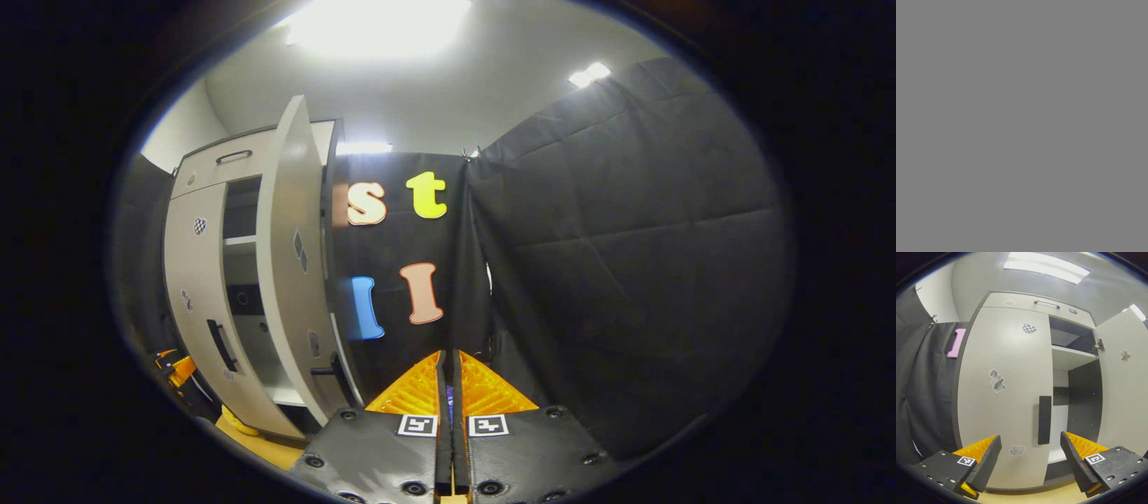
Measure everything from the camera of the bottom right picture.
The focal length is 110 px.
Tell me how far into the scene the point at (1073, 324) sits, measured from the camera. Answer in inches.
16.1 in
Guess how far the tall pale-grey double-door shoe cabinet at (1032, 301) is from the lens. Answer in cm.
37.2 cm
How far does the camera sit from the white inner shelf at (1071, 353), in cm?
38.4 cm
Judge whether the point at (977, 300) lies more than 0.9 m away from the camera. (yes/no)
Yes
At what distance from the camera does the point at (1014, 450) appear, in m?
0.252 m
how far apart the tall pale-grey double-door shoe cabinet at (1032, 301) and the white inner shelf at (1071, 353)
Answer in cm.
30.7 cm
